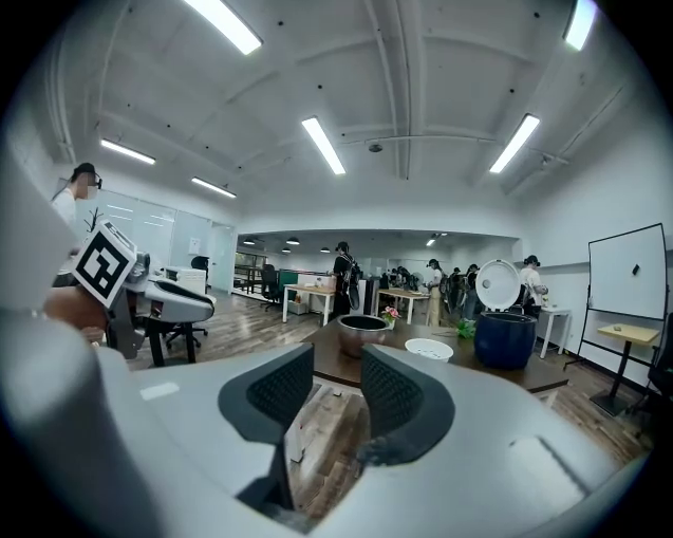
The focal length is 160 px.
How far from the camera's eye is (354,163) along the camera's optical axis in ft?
10.235

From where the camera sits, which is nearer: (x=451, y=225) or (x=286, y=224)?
(x=451, y=225)

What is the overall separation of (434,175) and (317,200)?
2.874 meters

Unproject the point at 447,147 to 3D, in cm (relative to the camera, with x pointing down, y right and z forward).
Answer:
(-212.0, 193.3, 202.4)

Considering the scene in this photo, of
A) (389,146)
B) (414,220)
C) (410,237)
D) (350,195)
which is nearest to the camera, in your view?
(389,146)

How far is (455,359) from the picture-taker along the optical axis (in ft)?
1.815

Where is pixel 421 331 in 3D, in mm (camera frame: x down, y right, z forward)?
(415, 558, 945)

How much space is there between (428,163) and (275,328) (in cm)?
433.4

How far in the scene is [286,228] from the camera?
424.9 centimetres

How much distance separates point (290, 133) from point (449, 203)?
353.1 cm

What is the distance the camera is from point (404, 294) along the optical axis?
3.443 m

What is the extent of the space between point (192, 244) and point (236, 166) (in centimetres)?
249.6

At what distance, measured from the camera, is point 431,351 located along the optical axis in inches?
25.52

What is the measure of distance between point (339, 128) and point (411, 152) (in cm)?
135.2

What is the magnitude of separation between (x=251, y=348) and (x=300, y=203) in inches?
142.45

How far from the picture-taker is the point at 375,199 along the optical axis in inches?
134.17

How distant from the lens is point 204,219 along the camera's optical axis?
12.647 feet

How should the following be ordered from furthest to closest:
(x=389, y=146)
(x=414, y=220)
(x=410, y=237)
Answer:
(x=410, y=237) > (x=414, y=220) > (x=389, y=146)

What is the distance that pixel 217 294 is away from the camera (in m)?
4.482

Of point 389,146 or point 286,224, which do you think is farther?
point 286,224

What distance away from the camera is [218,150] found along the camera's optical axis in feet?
8.938

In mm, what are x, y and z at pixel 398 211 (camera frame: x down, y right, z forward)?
(-1243, 1357, 3225)
